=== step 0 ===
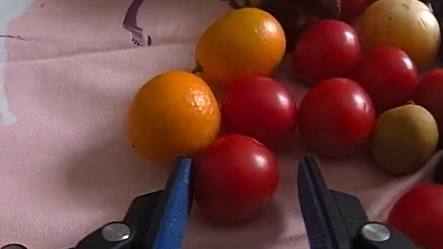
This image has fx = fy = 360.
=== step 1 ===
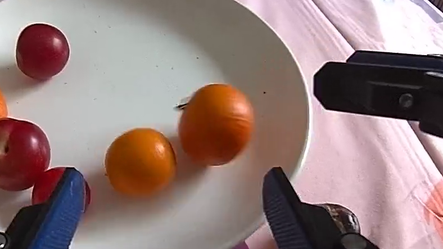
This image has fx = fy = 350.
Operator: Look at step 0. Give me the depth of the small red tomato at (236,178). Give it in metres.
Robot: 0.112 metres
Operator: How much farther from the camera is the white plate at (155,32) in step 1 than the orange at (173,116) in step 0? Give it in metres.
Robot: 0.167 metres
